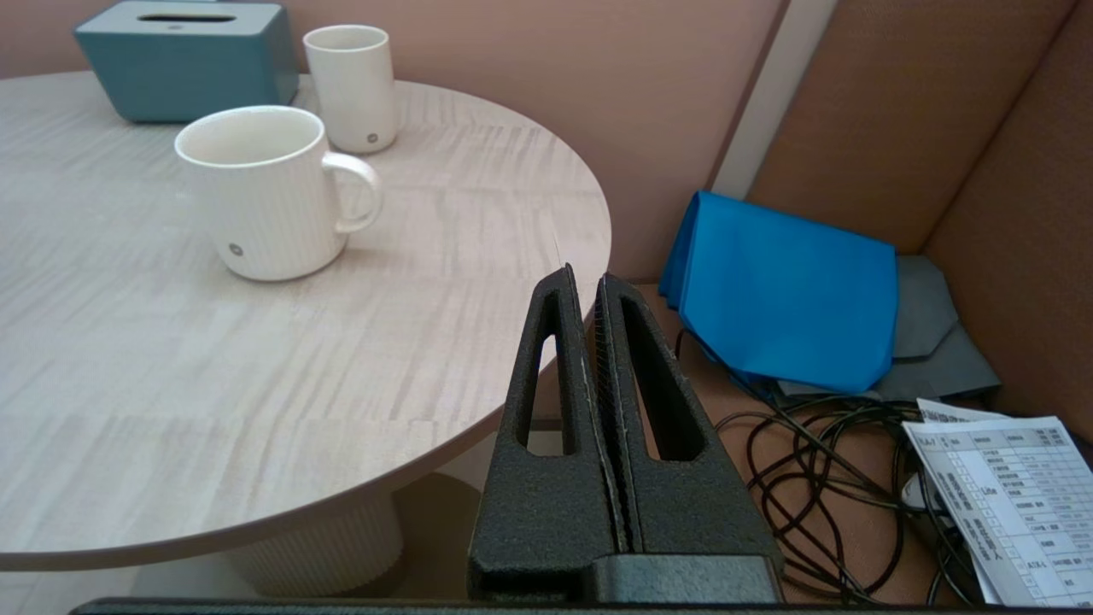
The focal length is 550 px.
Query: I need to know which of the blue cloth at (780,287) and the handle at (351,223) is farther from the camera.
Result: From the camera's viewpoint, the farther of the blue cloth at (780,287) and the handle at (351,223) is the blue cloth.
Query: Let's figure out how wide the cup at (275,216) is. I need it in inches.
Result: Side to side, the width of the cup at (275,216) is about 4 inches.
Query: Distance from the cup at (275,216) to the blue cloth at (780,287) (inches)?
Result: The distance of the blue cloth at (780,287) from the cup at (275,216) is about 24 inches.
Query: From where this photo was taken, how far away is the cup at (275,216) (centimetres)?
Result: Along the camera's viewing axis, the cup at (275,216) is 36 centimetres out.
